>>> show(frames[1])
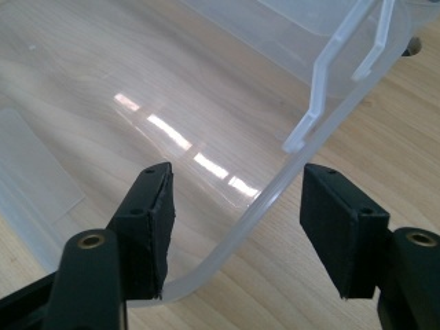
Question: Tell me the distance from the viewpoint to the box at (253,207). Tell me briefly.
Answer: 7.9 in.

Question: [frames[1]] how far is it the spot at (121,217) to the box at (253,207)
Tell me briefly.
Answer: Roughly 5.5 in in a straight line.

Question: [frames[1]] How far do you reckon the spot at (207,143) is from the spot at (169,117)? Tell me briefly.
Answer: I'd say 1.5 in.

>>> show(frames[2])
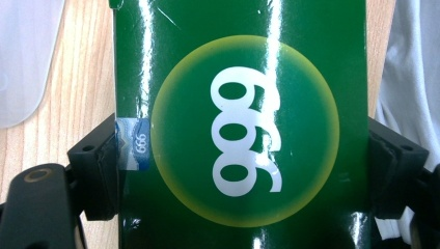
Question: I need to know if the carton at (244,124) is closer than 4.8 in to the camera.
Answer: yep

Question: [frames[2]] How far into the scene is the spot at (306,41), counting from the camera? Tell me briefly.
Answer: Looks like 2.9 in.

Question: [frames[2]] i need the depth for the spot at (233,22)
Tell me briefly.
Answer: Close to 2.9 in.

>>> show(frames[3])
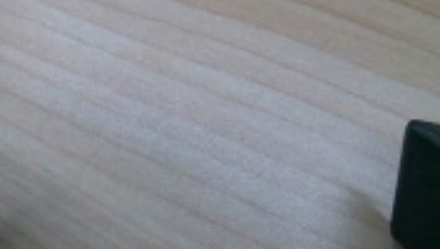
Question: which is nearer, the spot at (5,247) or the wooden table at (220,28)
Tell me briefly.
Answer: Going with the spot at (5,247).

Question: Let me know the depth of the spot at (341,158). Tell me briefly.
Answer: Somewhere near 4.6 in.

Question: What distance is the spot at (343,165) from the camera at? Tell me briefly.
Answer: 4.6 in or so.

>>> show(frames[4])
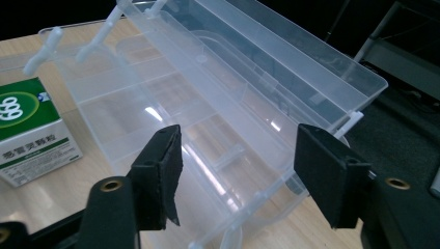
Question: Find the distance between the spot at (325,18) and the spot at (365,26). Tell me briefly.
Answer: Roughly 11.0 in.

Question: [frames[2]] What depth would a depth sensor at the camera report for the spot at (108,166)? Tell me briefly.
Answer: Its depth is about 2.8 in.

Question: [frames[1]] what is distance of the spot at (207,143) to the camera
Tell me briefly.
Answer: About 8.7 in from the camera.

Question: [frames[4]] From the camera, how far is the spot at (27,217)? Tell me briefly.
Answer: 9.9 in from the camera.

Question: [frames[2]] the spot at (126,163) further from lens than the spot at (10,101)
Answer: nope

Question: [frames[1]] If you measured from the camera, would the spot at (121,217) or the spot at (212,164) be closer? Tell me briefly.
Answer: The spot at (121,217) is the nearer one.

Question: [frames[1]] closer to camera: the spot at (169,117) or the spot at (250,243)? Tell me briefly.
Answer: The spot at (250,243) is closest.

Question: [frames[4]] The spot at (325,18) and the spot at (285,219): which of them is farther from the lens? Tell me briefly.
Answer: I'd go with the spot at (325,18).

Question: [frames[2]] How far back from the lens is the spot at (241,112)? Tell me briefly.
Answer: Somewhere near 2.9 in.

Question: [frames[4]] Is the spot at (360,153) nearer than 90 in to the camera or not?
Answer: yep

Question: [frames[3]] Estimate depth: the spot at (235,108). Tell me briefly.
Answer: The depth is 4.7 in.

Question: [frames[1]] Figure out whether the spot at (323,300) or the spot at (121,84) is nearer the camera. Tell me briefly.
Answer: The spot at (323,300) is the nearer one.

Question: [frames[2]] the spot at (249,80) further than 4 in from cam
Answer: nope

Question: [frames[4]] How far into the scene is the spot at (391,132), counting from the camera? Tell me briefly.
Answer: Its depth is about 55.8 in.

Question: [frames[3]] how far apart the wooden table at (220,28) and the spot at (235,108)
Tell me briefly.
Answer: Somewhere around 0.9 in.

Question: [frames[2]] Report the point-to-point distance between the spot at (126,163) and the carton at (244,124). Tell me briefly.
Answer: They're about 1.6 in apart.

